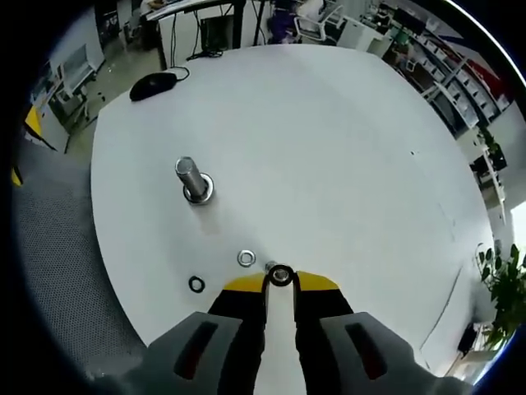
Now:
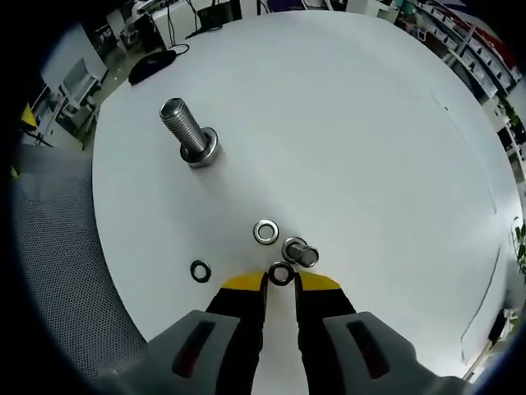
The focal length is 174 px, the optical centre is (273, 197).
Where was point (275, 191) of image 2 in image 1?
[254, 229]
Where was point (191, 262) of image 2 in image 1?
[189, 277]
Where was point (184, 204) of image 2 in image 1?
[184, 232]
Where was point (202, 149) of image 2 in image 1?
[201, 193]
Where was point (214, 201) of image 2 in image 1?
[208, 232]
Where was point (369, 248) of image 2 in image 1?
[321, 273]
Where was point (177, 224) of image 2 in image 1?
[178, 247]
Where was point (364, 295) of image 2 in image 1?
hidden
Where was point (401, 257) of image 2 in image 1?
[348, 281]
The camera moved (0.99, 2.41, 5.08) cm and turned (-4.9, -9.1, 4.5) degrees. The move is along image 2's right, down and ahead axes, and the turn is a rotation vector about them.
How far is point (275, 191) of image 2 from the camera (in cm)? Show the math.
Same point in image 1: (254, 229)
Lens distortion: small
Corrected for the turn = (254, 229) rotated by (4.9, 9.1, -4.5) degrees = (284, 214)
Disparity in y = 214 - 191 = 23 px
Pixels from centre = 214 - 197 = 17 px
Depth = (focal length · move down - pixels from centre · move ahead) / disparity = (174 · 2.41 - 17 · 5.08) / 23 = (419.34 - 86.36) / 23 = 332.98 / 23 = 14.5 cm
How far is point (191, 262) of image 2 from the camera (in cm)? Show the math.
Same point in image 1: (189, 277)
Lens distortion: too large to triangulate
Depth by eye ≈ 12.5 cm
